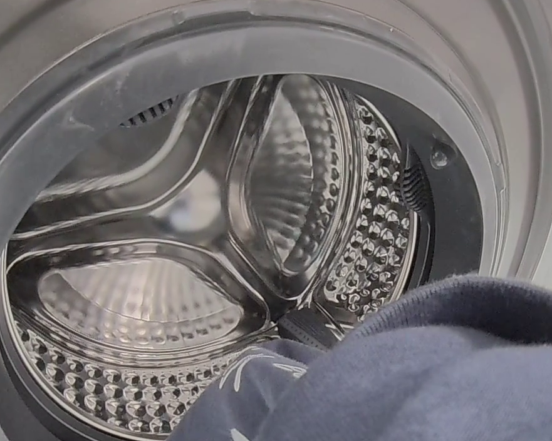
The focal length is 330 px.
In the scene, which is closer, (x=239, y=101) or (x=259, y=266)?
(x=239, y=101)

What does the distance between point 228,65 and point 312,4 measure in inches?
1.33

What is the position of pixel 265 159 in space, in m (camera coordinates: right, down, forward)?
(-0.013, -0.079, 0.425)

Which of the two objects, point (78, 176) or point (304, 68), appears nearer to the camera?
point (304, 68)

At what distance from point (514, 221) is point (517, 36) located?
127 millimetres

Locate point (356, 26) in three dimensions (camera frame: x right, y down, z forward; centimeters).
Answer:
(2.5, -6.6, 10.2)

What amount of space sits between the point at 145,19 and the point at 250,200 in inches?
13.66

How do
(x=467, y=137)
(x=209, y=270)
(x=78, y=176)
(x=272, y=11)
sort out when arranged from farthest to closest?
(x=209, y=270), (x=78, y=176), (x=467, y=137), (x=272, y=11)

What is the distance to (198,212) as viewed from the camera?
0.391m

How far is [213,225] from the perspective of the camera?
0.405 meters

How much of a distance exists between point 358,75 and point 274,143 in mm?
323

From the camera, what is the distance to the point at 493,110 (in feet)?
0.487

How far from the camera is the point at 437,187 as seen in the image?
191 mm

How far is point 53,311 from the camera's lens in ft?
1.177

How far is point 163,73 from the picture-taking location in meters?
0.084

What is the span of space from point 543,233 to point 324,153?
30.8cm

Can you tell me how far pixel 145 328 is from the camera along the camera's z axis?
42.4cm

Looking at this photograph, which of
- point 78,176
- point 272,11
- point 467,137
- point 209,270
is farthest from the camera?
point 209,270

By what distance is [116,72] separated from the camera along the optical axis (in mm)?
79

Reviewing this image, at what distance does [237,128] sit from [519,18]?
30.3 centimetres

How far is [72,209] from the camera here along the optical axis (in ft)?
1.118

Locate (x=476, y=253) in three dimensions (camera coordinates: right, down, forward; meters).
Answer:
(0.131, 0.017, 0.189)

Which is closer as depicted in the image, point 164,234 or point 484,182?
point 484,182
